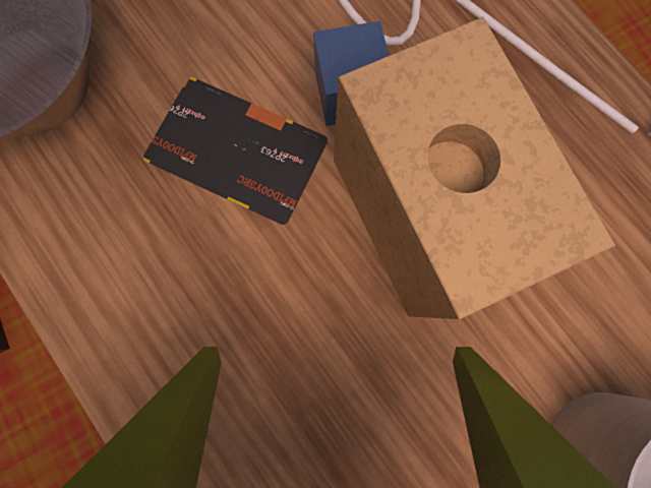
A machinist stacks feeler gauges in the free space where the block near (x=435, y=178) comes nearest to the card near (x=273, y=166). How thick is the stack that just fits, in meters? 0.007 metres
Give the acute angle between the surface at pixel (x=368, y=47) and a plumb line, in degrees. 90 deg
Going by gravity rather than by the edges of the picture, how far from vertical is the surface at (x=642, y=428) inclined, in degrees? 0 deg
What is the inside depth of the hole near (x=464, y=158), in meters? 0.014 metres
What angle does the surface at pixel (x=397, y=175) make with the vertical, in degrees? 89 deg
